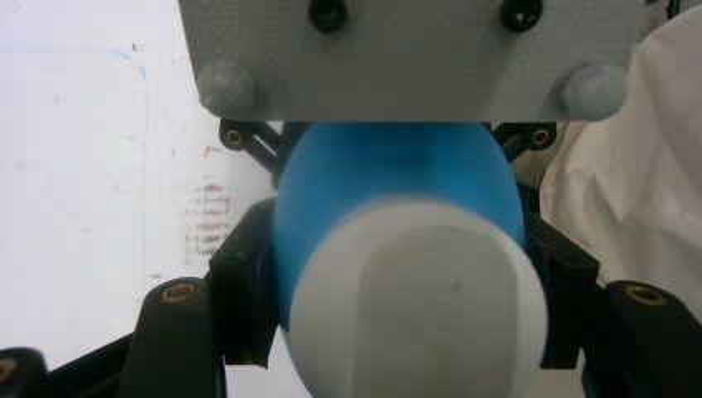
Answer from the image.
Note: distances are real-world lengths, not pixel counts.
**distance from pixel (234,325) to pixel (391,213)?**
Between pixel (234,325) and pixel (391,213), the distance is 1.6 in.

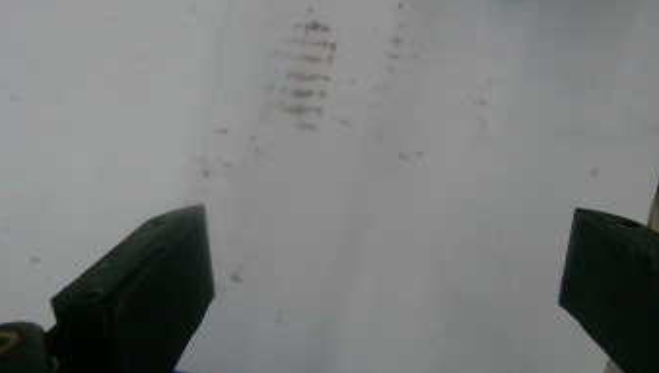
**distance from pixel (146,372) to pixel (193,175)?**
Between pixel (146,372) and pixel (193,175), the distance is 9.4 in.

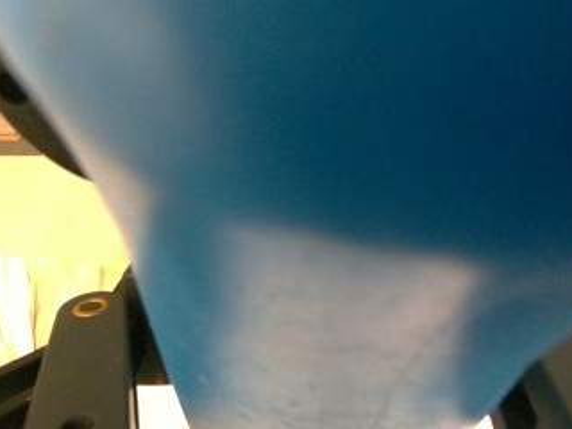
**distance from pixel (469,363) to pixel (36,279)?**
Between pixel (469,363) and pixel (36,279), the distance is 16.8 in.

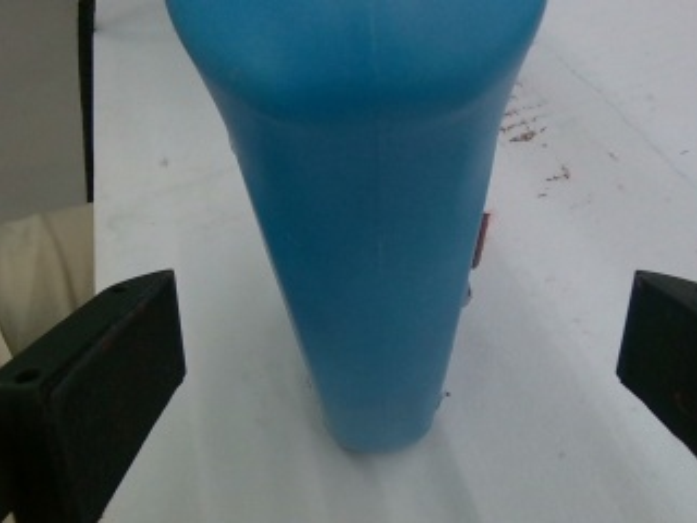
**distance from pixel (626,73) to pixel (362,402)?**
Between pixel (626,73) and pixel (362,402), the distance is 11.2 in.

